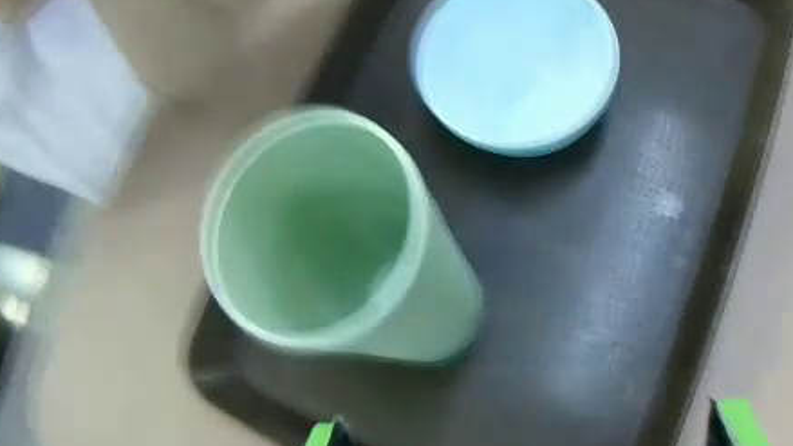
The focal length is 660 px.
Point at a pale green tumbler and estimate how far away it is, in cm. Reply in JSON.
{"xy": [331, 251], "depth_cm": 32.6}
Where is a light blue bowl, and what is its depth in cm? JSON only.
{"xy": [515, 47], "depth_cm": 36.3}
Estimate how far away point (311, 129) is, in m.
0.24
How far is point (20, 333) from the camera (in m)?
1.51
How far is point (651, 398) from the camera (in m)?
0.34
